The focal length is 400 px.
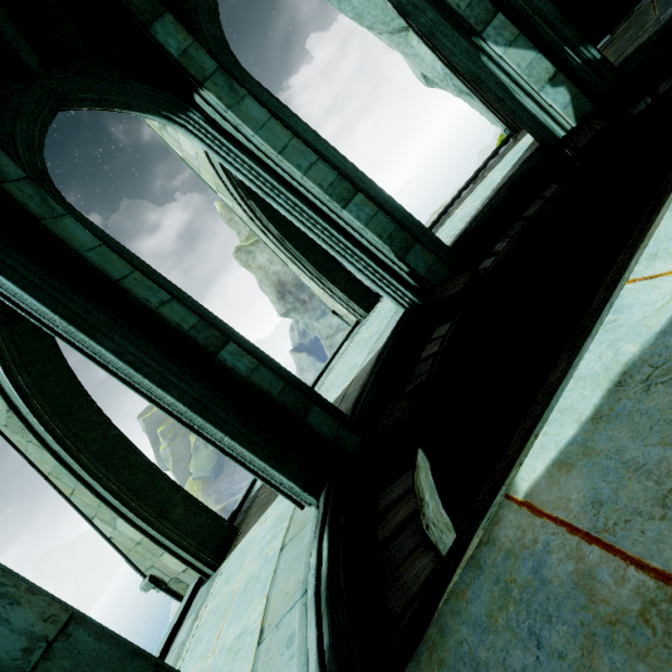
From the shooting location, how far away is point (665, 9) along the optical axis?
5.70m

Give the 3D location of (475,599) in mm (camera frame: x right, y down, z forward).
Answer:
(702, 1321, 2030)

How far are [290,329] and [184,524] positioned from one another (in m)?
67.7

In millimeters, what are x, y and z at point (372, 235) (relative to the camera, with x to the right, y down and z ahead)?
(570, -1569, 6195)

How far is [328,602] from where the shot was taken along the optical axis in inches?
118

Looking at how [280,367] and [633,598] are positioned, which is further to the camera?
[280,367]

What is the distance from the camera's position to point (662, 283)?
7.62 feet

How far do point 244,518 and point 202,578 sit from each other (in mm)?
1013

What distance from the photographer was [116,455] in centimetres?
594

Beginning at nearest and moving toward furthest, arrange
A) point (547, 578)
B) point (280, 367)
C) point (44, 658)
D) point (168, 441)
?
point (44, 658) → point (547, 578) → point (280, 367) → point (168, 441)

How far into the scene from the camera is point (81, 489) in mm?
6064

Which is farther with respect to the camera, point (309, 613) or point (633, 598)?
point (309, 613)

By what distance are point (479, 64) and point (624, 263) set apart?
15.1ft

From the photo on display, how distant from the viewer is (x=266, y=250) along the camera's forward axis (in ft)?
168

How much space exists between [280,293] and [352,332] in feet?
140

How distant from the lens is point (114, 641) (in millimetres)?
1605

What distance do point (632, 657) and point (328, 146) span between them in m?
6.61

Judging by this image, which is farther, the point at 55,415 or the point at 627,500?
the point at 55,415

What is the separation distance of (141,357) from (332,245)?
345cm

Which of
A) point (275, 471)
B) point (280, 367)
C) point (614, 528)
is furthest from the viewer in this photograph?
point (280, 367)

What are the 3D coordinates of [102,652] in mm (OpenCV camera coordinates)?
(-851, 1153, 1523)

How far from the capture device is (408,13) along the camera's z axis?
5.90 m

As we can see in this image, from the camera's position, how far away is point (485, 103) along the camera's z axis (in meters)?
9.05
